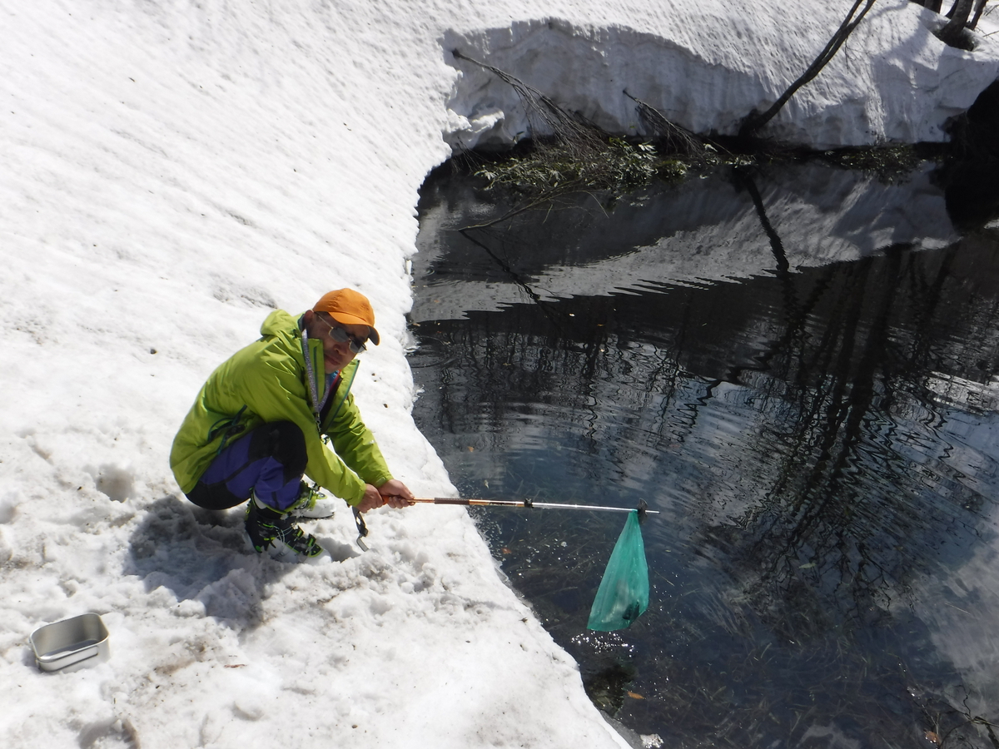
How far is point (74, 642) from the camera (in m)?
2.898
